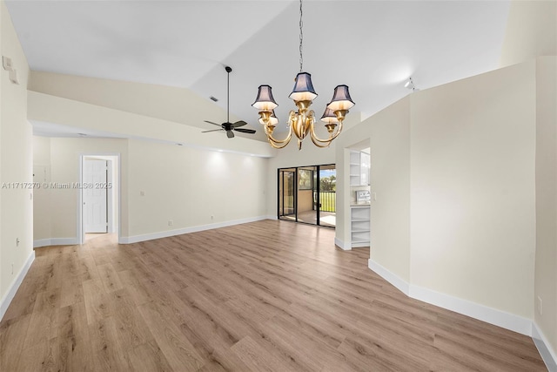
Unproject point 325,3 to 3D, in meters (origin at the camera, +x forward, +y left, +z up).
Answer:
(2.82, -0.65, 2.53)

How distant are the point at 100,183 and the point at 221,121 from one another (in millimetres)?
3995

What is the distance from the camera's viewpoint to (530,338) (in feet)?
5.92

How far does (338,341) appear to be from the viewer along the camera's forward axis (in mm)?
1780

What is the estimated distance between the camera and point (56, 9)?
8.75ft

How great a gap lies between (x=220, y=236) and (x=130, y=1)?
4775 millimetres

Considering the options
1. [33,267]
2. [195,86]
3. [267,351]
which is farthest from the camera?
[195,86]

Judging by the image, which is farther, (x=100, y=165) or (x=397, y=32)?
(x=100, y=165)

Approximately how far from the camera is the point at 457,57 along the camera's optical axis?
3502 millimetres

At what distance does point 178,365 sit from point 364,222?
4253 millimetres

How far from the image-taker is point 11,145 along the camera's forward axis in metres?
2.63

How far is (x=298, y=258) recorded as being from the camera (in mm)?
3852

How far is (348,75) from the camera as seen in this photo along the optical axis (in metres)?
4.25

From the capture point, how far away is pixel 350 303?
2355 mm

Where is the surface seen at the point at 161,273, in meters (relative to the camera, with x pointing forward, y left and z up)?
(3.17, 1.83, -1.37)

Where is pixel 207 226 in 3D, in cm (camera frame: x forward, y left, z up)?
(641, 224, -129)

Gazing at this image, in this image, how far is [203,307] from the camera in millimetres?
2283

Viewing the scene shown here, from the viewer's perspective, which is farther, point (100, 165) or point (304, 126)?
point (100, 165)

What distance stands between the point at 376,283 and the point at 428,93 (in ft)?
8.20

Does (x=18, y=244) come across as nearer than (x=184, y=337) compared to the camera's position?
No

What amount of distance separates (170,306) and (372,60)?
4924 mm

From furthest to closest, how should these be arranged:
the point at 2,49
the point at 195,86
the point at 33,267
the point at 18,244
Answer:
the point at 195,86
the point at 33,267
the point at 18,244
the point at 2,49

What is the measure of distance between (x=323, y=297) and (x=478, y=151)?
2312 mm
